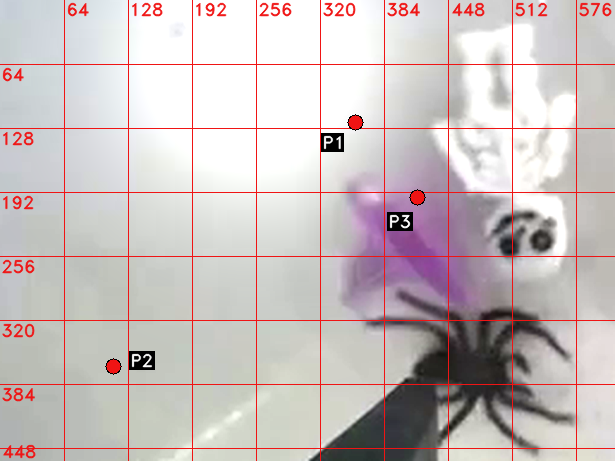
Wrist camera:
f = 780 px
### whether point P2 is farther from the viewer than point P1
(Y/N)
Y

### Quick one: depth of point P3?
12.0 centimetres

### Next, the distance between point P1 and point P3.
1.5 centimetres

